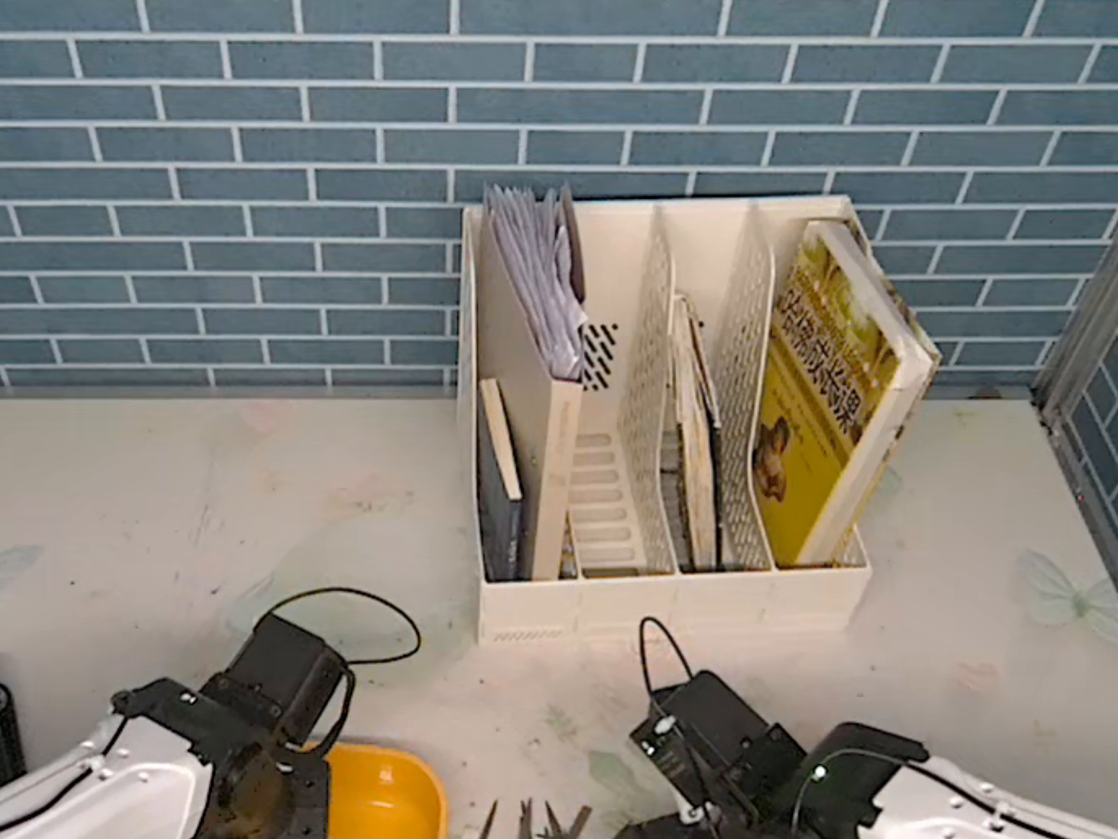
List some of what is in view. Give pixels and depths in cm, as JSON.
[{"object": "black book in rack", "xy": [506, 523], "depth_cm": 93.3}, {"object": "yellow book in rack", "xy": [849, 369], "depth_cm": 94.1}, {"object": "white file organizer rack", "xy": [678, 430], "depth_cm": 93.4}]
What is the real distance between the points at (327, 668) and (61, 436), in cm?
59.1
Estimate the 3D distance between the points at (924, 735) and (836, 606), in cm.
12.6
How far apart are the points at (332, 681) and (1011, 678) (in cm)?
62.6
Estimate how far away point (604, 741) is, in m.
0.992
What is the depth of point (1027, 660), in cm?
106.0
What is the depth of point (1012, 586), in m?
1.097
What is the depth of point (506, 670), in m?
1.030
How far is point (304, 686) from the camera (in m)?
0.731
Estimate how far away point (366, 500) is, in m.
1.149
